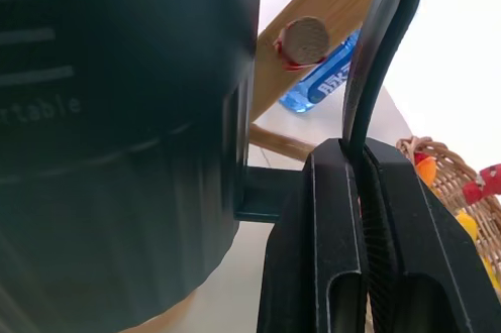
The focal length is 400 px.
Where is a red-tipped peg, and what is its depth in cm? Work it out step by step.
Pixel: (303, 39)
Opposite edges: (279, 55), (326, 31)
Size in the image = sqrt((326 - 279)**2 + (55 - 31)**2) = 53 px
Actual size ~ 1.9 cm
Distance = focal length * actual size / size in the image = 400 * 1.9 / 53 = 14.3 cm
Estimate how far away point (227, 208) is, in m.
0.103
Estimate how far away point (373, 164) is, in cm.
7.9
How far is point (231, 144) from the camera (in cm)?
9.1
